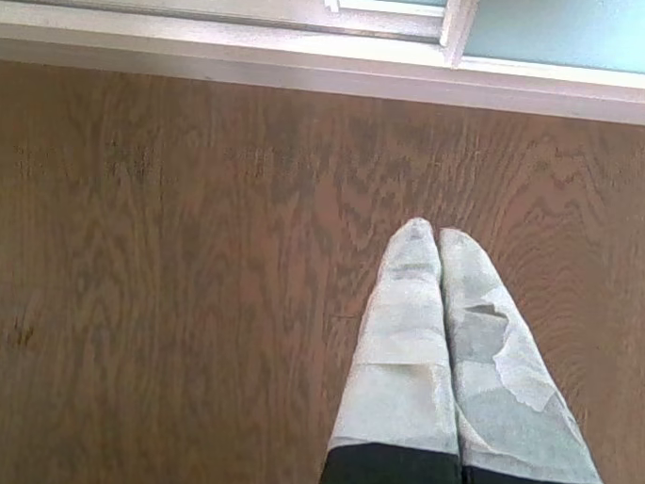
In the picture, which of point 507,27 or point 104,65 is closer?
point 507,27

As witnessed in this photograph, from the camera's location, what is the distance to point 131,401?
24.06 inches

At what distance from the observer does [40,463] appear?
610mm

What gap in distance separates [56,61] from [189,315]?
293mm

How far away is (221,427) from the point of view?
0.603 meters

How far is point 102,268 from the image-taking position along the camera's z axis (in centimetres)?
62.9

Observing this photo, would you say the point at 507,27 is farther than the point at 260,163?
No

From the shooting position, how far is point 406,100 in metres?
0.645

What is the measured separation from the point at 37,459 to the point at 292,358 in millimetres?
270

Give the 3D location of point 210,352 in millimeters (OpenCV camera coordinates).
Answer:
(-111, 111, 612)

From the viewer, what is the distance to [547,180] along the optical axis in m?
0.628

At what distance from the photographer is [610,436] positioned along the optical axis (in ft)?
1.928

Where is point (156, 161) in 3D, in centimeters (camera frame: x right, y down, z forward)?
(-16.7, -8.1, 63.9)

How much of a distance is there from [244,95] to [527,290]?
356 millimetres

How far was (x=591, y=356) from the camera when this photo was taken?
0.601m

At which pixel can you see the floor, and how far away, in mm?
[56,313], 626 mm

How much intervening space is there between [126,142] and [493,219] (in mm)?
386
